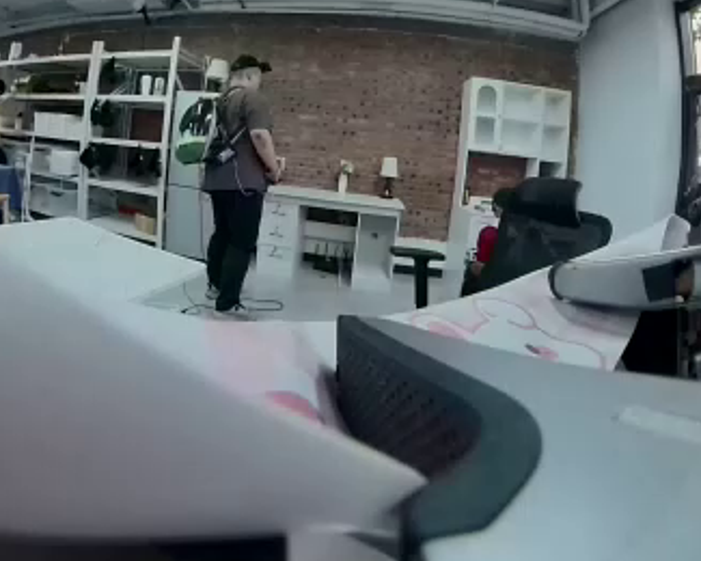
(1) The person near (238, 173) vs point (290, 31): is the first one nearer the camera?
Solution: yes
(2) What's the camera's distance to point (20, 67)? [m]
Solution: 2.10 meters
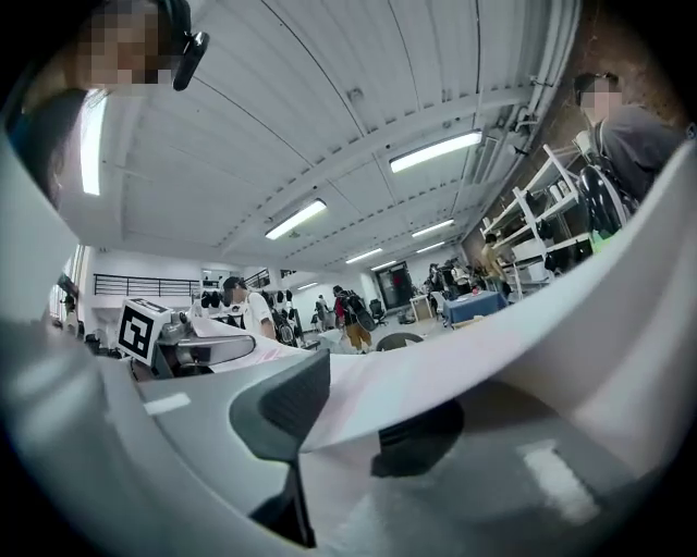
(3) Point (293, 180) vs point (303, 156): is the first one nearer the camera?
Solution: no
(4) What's the camera's distance to point (341, 233)? [m]
Solution: 3.81 meters
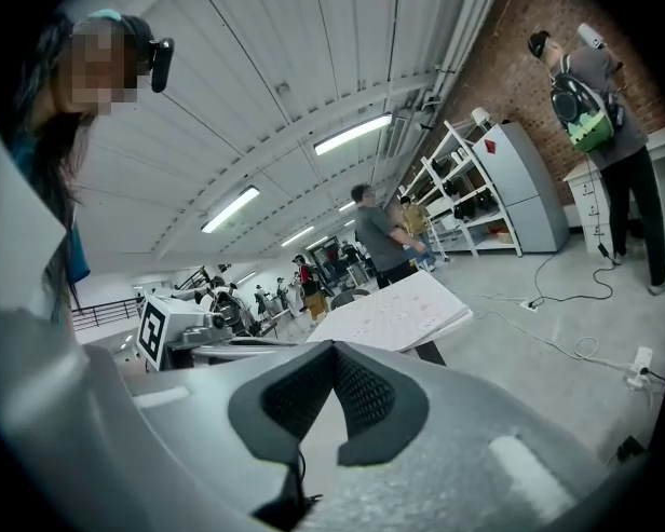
(5) The cloth near (403, 311) vs point (429, 137): is the first one nearer the camera?
Solution: yes
(6) What's the camera's distance to point (330, 317)? [m]
Solution: 1.07 meters
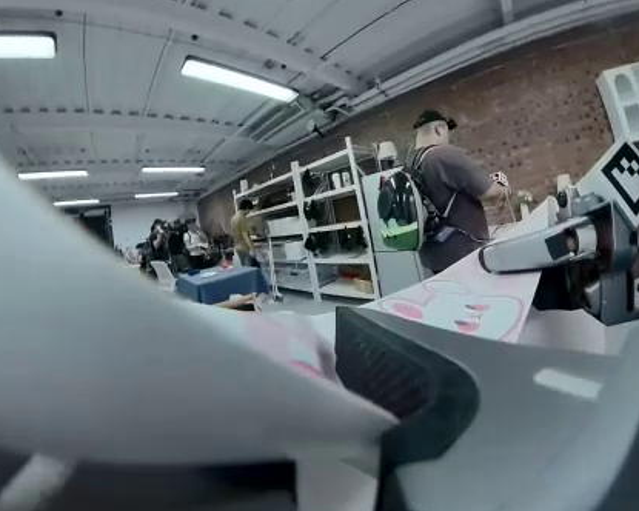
(7) Point (344, 146) vs point (116, 228): is the first one nearer the camera?
Solution: yes
(8) What's the camera's distance to point (307, 262)? [m]
Solution: 3.28 meters
